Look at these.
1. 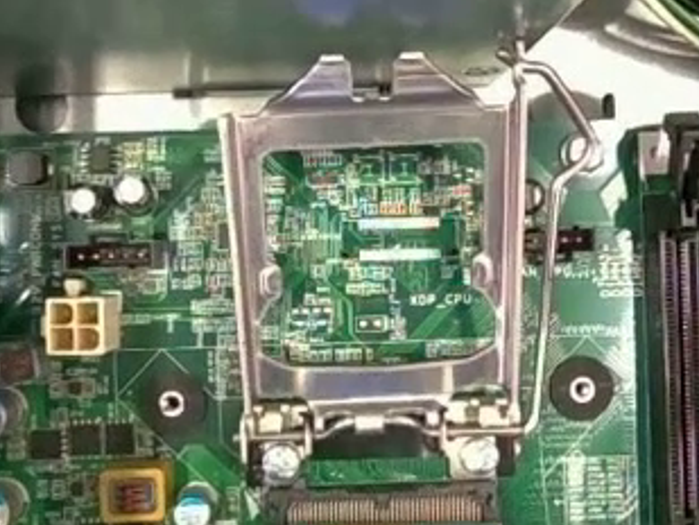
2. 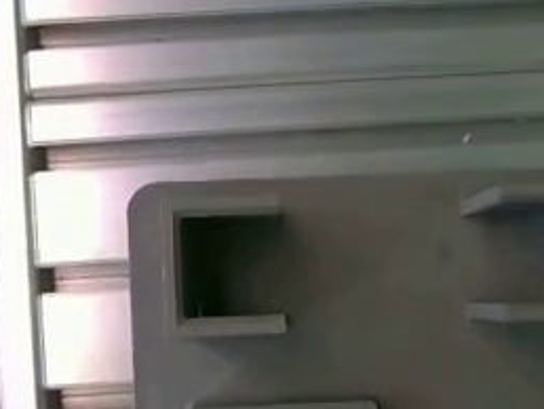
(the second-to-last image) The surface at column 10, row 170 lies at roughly 16.1 cm from the camera.
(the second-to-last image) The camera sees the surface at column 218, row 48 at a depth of 13.8 cm.
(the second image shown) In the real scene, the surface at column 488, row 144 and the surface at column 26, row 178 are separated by 15.4 cm, point to point.
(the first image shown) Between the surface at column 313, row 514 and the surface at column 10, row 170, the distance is 8.2 cm.
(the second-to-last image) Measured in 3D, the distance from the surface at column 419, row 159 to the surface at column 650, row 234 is 4.5 cm.
